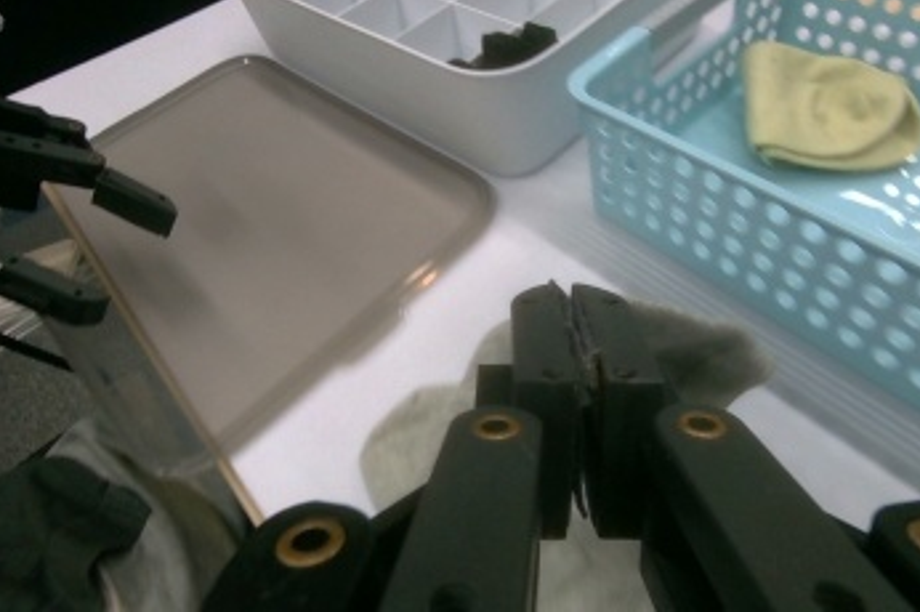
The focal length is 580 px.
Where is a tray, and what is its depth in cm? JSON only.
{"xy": [328, 211], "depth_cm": 36.5}
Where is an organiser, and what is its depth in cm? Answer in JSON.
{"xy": [317, 11], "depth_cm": 36.2}
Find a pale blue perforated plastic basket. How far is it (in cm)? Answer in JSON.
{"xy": [908, 262], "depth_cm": 19.6}
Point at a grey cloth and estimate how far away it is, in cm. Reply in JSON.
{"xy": [586, 562], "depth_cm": 22.1}
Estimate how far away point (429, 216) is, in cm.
35.0
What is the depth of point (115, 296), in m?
0.341
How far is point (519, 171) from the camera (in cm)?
35.6
